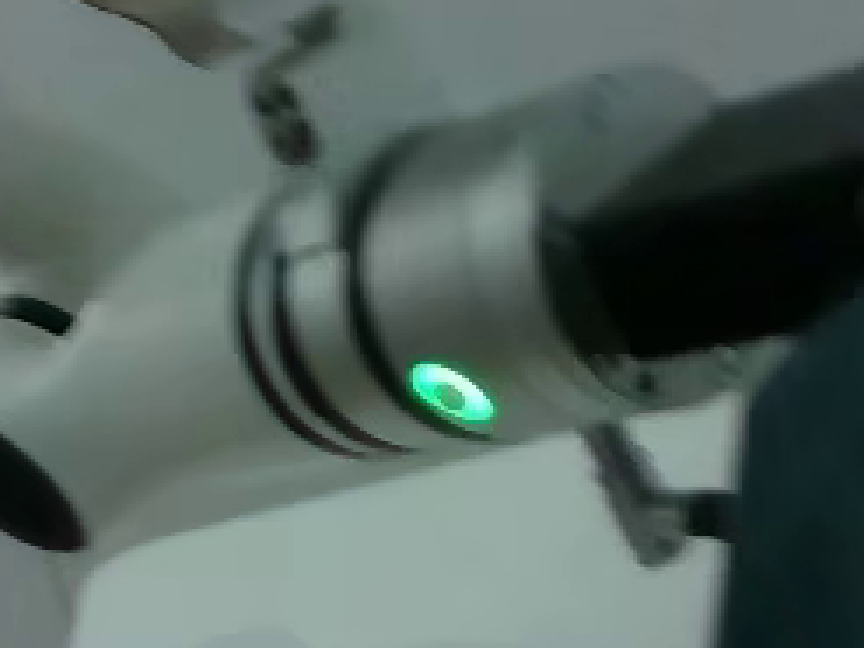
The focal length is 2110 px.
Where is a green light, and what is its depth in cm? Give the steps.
Location: (438, 387)
Edges: (412, 375), (493, 416)
Size in pixels = sqrt((493 - 412)**2 + (416 - 375)**2) = 91 px
True size ~ 1.6 cm
Distance = focal length * true size / size in pixels = 2110 * 1.6 / 91 = 37.1 cm
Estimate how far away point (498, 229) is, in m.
0.344
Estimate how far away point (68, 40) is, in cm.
129.8
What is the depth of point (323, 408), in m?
0.387
